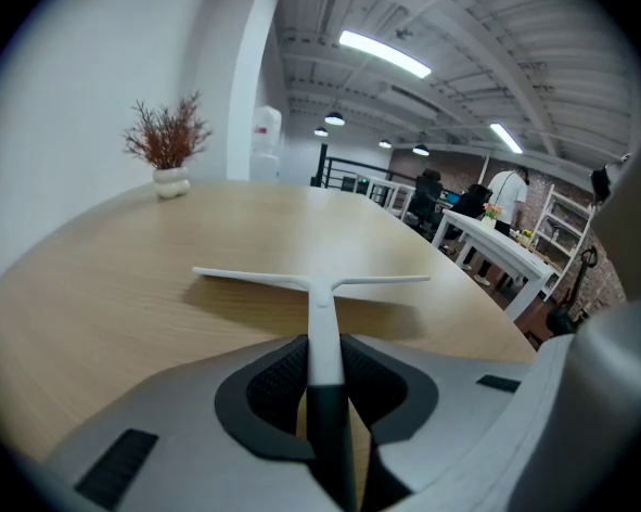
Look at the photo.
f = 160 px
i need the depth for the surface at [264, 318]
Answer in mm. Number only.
132
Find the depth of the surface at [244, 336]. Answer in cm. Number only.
11.5
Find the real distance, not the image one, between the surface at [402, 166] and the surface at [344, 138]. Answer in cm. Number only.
244.5
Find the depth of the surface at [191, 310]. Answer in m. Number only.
0.121
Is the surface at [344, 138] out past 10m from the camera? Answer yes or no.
no
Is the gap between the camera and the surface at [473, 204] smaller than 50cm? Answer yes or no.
no
